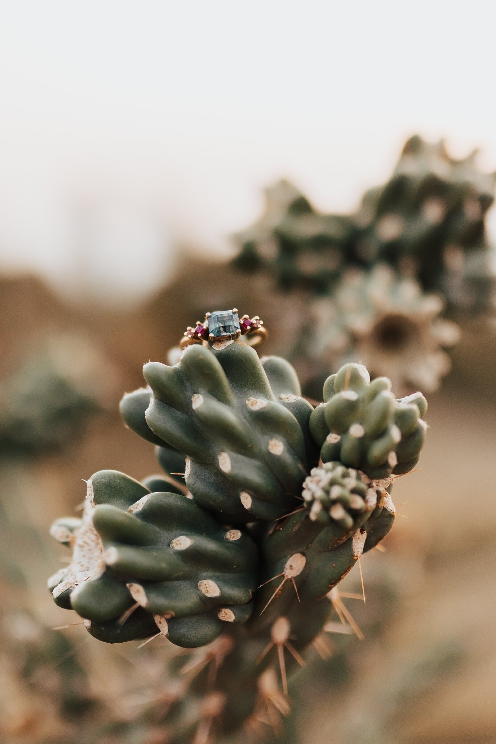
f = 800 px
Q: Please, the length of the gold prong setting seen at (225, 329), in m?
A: Approximately 0.020 m
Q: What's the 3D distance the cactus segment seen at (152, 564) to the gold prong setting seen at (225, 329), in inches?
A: Approximately 2.3 in
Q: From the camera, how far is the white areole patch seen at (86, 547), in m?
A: Approximately 0.203 m
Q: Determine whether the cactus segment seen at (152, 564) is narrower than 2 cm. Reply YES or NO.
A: NO
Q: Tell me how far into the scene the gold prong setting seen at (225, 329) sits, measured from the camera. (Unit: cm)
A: Approximately 19.6 cm
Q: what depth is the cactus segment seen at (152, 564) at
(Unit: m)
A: Approximately 0.180 m
